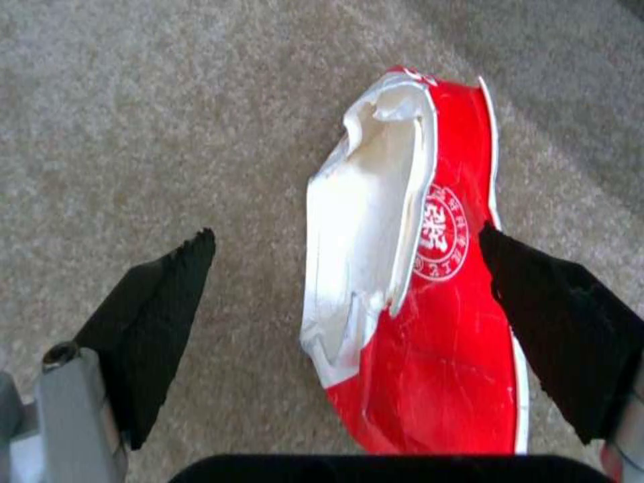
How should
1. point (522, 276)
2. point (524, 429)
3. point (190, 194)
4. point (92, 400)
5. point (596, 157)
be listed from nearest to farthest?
1. point (92, 400)
2. point (522, 276)
3. point (524, 429)
4. point (190, 194)
5. point (596, 157)

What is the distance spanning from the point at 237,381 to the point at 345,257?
7.1 cm

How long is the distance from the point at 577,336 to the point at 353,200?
107 mm

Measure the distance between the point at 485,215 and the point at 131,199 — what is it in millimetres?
191

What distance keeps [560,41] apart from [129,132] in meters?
0.31

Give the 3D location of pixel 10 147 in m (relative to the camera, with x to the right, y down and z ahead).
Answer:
(-0.173, -0.039, 0.179)

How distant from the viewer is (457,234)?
16.1cm

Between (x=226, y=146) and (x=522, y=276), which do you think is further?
(x=226, y=146)

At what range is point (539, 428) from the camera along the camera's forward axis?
6.61 inches

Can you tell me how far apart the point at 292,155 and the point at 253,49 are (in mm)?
65

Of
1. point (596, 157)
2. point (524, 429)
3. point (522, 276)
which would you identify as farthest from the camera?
point (596, 157)

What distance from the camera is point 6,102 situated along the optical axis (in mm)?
186

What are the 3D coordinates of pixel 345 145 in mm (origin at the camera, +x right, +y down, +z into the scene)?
(12, -38, 170)

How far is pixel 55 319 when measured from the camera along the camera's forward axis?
6.19 inches

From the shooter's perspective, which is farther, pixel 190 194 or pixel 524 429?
pixel 190 194

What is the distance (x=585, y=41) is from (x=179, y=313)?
1.059ft

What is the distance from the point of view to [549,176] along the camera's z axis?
21.5 cm

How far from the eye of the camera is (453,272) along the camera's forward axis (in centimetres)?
15.6

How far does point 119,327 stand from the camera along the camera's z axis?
0.07 m

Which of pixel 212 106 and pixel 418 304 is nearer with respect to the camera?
pixel 418 304

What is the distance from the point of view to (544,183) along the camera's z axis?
21.2cm

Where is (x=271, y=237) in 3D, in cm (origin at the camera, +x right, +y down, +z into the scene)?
(-2.8, -0.2, 18.1)

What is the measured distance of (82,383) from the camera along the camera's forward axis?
61mm
